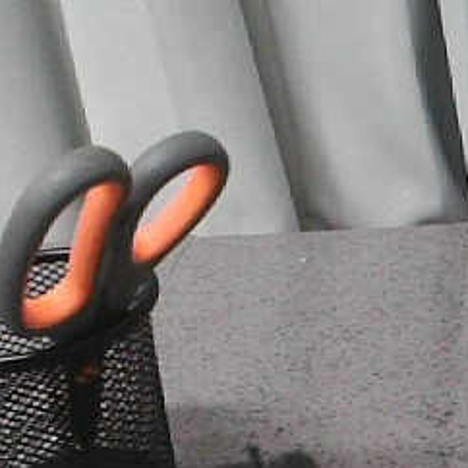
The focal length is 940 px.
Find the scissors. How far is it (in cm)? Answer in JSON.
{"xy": [115, 254], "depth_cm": 28.1}
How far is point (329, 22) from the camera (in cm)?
58.4
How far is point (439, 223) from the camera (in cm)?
62.9
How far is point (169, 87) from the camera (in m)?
0.58
